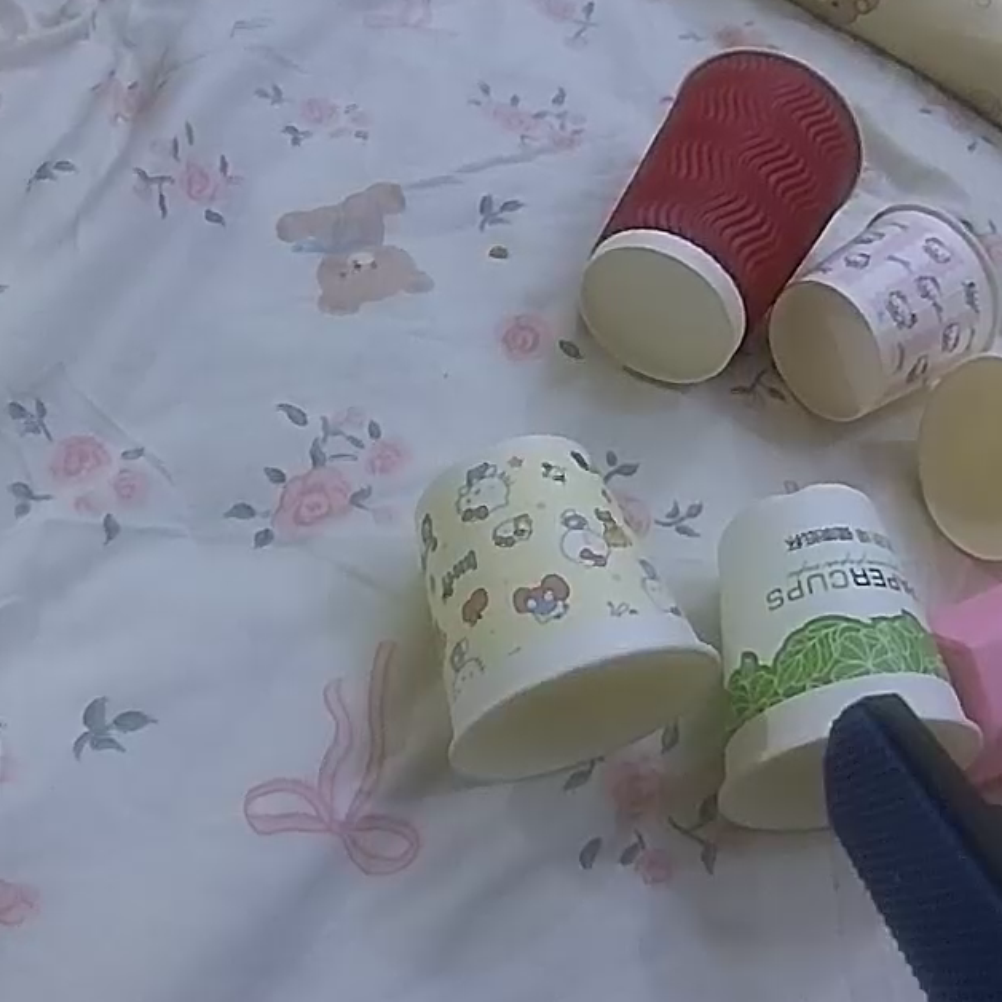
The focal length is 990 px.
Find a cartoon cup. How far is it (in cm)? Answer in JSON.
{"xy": [564, 635], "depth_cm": 21.3}
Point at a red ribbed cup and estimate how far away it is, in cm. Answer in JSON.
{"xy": [750, 168], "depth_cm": 33.6}
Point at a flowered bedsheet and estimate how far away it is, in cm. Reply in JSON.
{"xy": [236, 125], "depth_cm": 40.0}
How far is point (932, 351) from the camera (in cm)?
31.1
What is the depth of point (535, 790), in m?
0.252
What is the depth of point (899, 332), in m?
0.303
